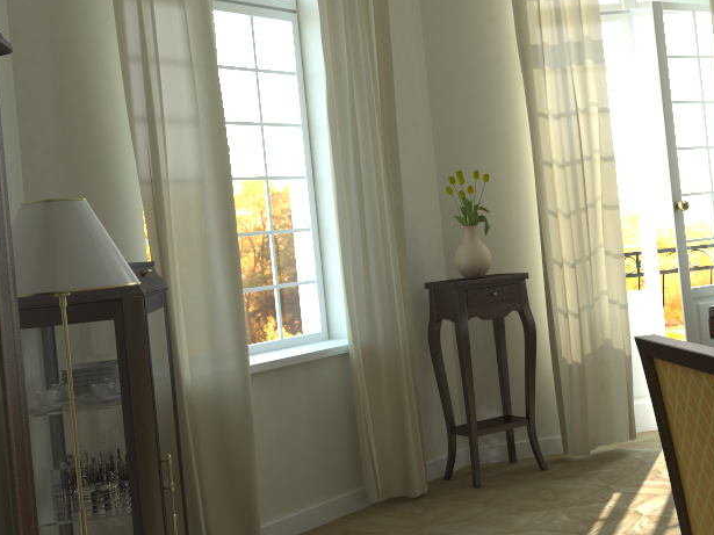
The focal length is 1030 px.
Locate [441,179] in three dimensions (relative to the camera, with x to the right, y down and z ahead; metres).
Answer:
(0.51, -0.53, 6.12)

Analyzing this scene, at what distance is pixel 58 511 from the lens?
317cm

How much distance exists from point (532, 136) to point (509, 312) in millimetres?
1070

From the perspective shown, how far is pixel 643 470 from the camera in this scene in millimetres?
5537

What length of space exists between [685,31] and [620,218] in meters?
1.35

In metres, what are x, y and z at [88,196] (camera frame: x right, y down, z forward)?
(-1.10, -0.29, 4.33)

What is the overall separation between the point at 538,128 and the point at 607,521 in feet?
7.85

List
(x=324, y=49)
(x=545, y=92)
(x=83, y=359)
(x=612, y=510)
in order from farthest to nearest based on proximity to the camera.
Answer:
(x=545, y=92), (x=324, y=49), (x=612, y=510), (x=83, y=359)

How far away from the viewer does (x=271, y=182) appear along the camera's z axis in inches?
218

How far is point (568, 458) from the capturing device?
6014 millimetres

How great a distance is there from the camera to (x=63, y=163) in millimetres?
4247

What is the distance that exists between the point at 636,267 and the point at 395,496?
225cm

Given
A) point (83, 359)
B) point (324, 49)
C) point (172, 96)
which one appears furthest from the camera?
point (324, 49)

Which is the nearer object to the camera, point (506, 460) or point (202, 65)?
point (202, 65)

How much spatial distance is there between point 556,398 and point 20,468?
452 centimetres

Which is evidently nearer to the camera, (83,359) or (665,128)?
(83,359)

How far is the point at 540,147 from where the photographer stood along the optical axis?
6018 mm

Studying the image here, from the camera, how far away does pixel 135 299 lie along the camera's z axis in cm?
317

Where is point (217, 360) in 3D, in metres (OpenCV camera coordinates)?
(-0.59, 0.40, 4.50)

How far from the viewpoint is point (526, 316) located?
18.9 ft

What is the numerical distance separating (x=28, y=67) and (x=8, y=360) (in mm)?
2532

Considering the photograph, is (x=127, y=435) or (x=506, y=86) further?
(x=506, y=86)

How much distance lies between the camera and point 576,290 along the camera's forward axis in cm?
595
